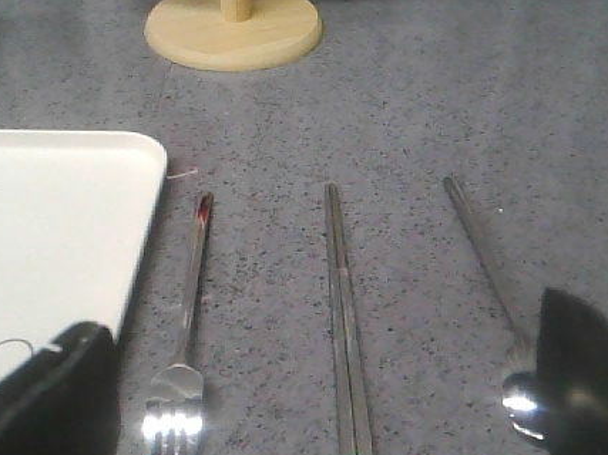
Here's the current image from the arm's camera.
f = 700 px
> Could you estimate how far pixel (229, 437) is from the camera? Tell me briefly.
Along the camera's viewing axis, pixel (229, 437) is 30.8 cm out.
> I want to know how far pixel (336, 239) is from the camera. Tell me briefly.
Looking through the camera, pixel (336, 239) is about 39.7 cm away.
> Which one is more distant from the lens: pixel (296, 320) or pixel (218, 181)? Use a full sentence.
Given pixel (296, 320) and pixel (218, 181), the farther one from the lens is pixel (218, 181).
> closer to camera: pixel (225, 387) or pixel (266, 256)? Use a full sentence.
In this photo, of pixel (225, 387) and pixel (266, 256), the one closer to the camera is pixel (225, 387).
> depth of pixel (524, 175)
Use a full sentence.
In this image, the depth of pixel (524, 175) is roughly 44.4 cm.
